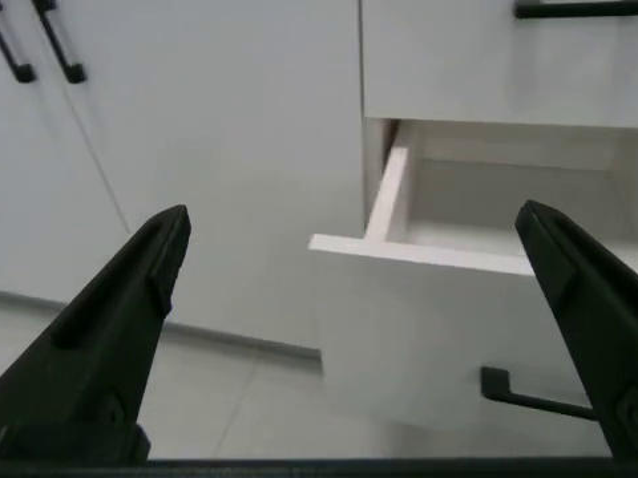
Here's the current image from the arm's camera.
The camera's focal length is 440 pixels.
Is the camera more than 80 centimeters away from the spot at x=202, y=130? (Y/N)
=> N
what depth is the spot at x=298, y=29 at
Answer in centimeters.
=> 43.4
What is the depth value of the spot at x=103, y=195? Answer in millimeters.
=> 660
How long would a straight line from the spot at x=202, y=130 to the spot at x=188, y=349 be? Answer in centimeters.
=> 50.9
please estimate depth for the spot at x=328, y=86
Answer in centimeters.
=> 46.1
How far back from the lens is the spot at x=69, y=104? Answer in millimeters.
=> 572
